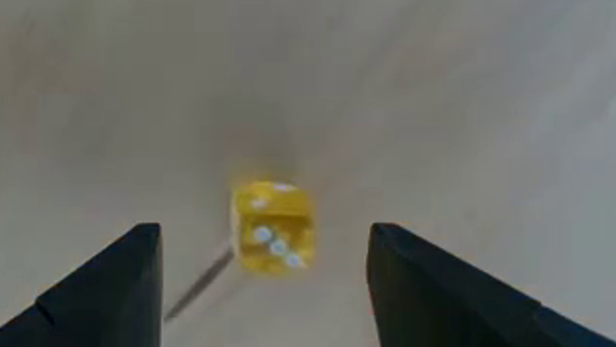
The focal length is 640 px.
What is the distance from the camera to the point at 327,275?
6.20 inches

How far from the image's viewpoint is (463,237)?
15.6cm

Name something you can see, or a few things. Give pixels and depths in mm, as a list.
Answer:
- tiny yellow die [268,223]: 131 mm

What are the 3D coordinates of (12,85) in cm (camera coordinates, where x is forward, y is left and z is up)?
(12.8, 6.3, 1.9)

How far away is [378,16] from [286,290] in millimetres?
69

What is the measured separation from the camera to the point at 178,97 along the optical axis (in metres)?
0.138

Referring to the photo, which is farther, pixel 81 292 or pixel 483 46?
pixel 483 46

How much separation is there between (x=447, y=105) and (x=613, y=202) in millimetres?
47

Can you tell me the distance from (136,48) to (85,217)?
43mm

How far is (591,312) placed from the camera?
171 mm

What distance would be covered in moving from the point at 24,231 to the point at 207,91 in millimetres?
55

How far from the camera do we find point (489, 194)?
0.152 m

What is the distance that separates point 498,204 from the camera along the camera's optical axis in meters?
0.153

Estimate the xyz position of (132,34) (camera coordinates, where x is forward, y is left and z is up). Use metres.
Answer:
(0.131, 0.037, 0.030)

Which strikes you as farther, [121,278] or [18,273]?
[18,273]

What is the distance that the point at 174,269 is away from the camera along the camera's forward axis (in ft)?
0.500

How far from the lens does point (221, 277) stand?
6.09 inches
